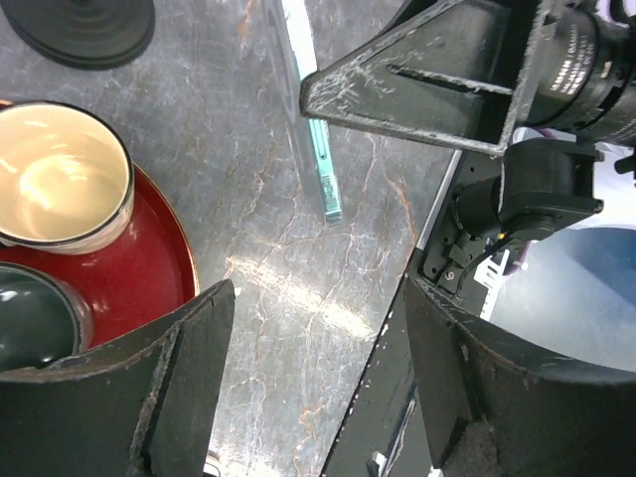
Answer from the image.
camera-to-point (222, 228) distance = 14.0 inches.
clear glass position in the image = Can't see any clear glass.
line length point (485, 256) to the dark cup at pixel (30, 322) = 17.4 inches.
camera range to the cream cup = 11.5 inches.
